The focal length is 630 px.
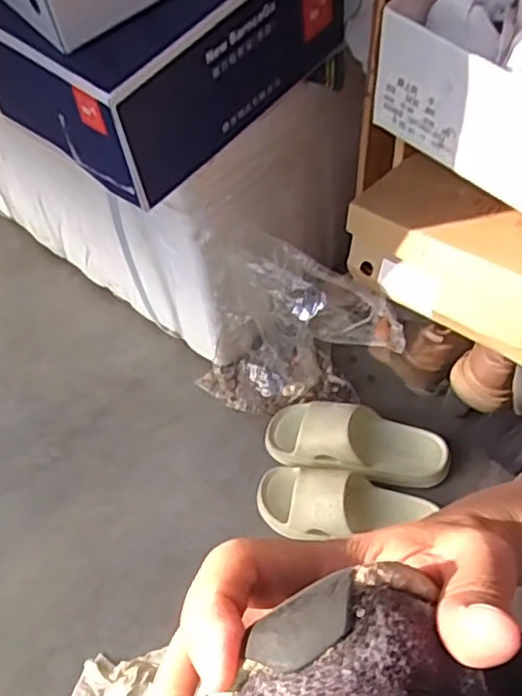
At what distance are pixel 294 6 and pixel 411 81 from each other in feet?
0.556

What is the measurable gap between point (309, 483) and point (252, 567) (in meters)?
0.632

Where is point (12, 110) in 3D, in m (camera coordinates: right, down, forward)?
(-0.247, -0.222, 0.730)

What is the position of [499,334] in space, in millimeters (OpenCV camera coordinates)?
(244, -6, 653)

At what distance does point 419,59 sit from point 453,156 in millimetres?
83

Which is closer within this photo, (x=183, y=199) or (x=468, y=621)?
(x=468, y=621)

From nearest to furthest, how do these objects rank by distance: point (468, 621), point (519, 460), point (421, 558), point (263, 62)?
point (468, 621)
point (421, 558)
point (263, 62)
point (519, 460)

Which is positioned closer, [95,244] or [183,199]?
[183,199]

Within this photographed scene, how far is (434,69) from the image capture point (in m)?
0.580

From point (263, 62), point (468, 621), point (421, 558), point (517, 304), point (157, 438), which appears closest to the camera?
point (468, 621)

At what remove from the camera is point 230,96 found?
69.2 cm

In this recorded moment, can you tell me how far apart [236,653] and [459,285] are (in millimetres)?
567

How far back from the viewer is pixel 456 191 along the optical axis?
718mm

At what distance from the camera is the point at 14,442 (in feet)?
3.016

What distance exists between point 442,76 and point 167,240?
0.356 m

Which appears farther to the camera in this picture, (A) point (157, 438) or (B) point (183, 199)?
(A) point (157, 438)

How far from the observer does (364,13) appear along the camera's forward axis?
0.742m

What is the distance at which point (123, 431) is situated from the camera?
0.920 metres

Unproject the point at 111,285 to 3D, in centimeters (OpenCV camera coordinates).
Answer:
(-22.5, -7.8, 103.2)

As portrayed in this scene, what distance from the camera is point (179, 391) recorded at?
953mm

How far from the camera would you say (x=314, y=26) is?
0.736 m

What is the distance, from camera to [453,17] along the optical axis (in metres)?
0.606

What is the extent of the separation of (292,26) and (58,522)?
628mm
